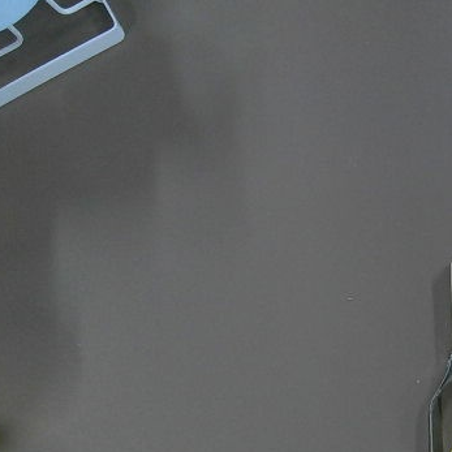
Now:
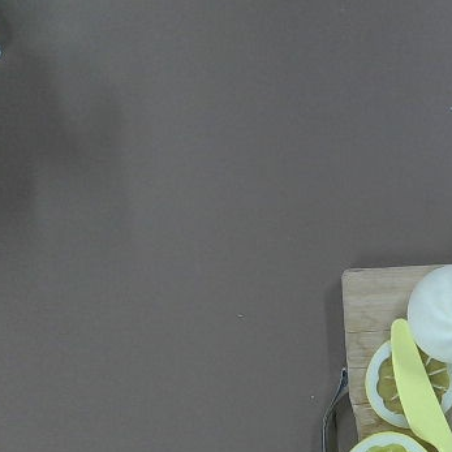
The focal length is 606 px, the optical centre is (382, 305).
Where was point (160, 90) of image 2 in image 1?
[277, 74]
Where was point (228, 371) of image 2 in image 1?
[337, 353]
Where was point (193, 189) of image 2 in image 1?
[307, 173]
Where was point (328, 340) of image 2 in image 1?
[436, 326]
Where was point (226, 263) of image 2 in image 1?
[337, 247]
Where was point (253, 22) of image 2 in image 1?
[368, 8]
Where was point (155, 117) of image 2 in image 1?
[271, 101]
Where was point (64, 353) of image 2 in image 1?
[181, 329]
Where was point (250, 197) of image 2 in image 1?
[362, 182]
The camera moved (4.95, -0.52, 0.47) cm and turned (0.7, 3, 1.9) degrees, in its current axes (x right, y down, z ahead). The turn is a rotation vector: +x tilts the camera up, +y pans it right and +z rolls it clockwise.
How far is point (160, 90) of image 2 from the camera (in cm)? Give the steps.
In image 1: (277, 74)
Lens distortion: small
Without the rotation = (277, 74) rotated by (-0.7, -3, -1.9) degrees = (237, 84)
Shift in x = 237 - 160 = 77 px
Pixels from centre = 237 - 382 = -145 px
Depth = (focal length · move right - pixels from centre · move ahead) / shift = (606 · 4.95 - (-145) · 0.47) / 77 = (2999.7 - (-68.15)) / 77 = 3067.85 / 77 = 39.8 cm
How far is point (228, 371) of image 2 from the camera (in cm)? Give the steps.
In image 1: (337, 353)
Lens distortion: small
Without the rotation = (337, 353) rotated by (-0.7, -3, -1.9) degrees = (307, 363)
Shift in x = 307 - 228 = 79 px
Pixels from centre = 307 - 382 = -75 px
Depth = (focal length · move right - pixels from centre · move ahead) / shift = (606 · 4.95 - (-75) · 0.47) / 79 = (2999.7 - (-35.25)) / 79 = 3034.95 / 79 = 38.4 cm
